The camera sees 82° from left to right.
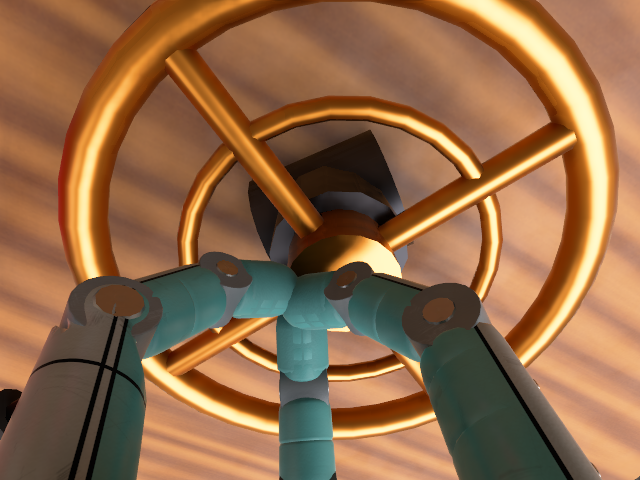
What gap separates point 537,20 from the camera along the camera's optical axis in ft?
0.346

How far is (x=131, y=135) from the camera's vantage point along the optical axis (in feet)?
0.598

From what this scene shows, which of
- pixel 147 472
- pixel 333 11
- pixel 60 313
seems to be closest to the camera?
pixel 333 11

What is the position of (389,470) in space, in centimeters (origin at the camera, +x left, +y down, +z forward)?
(-6.1, 20.2, 32.0)

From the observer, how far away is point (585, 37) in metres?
0.168

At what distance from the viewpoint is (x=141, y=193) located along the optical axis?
0.196m

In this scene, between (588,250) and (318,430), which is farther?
(588,250)

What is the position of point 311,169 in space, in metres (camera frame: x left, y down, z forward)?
(0.004, -0.034, 0.177)

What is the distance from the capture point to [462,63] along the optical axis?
0.172 m

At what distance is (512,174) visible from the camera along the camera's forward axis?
0.129m

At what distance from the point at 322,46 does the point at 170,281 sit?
5.17 inches

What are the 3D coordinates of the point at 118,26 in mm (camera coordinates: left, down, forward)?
(89, -94, 161)

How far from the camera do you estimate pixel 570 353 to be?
26.1 cm

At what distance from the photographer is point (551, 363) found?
0.265 meters

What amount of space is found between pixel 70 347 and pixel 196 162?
0.141m

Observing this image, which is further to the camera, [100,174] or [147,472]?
[147,472]

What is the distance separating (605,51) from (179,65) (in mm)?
190

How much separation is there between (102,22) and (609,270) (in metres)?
0.307

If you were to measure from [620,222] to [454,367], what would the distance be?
214 mm

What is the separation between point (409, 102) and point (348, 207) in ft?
0.232

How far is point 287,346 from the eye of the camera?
0.404 feet

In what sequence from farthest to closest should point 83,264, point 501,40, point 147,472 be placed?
point 147,472 → point 83,264 → point 501,40

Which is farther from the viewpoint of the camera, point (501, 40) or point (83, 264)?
point (83, 264)
